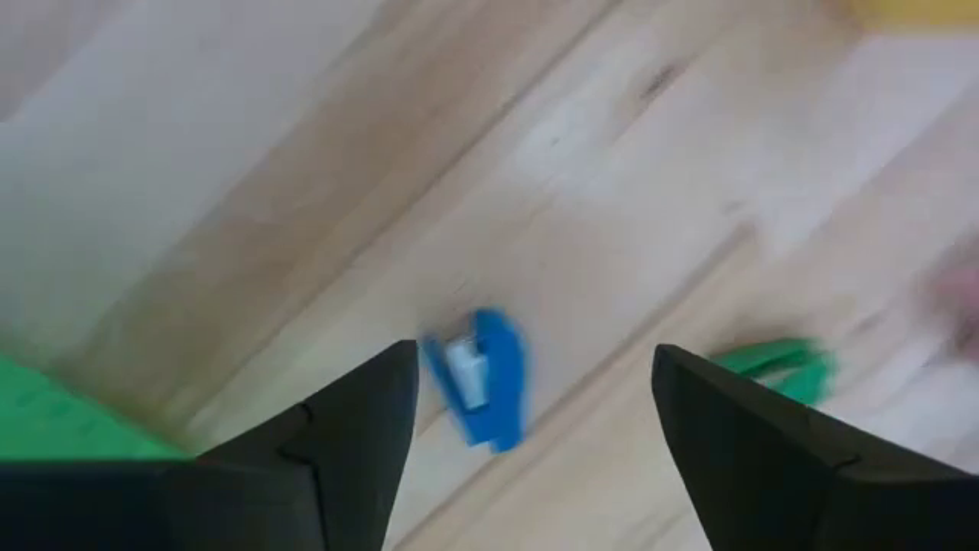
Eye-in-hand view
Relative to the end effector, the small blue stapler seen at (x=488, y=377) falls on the left.
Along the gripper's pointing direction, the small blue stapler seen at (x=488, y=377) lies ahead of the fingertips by 2.2 centimeters.
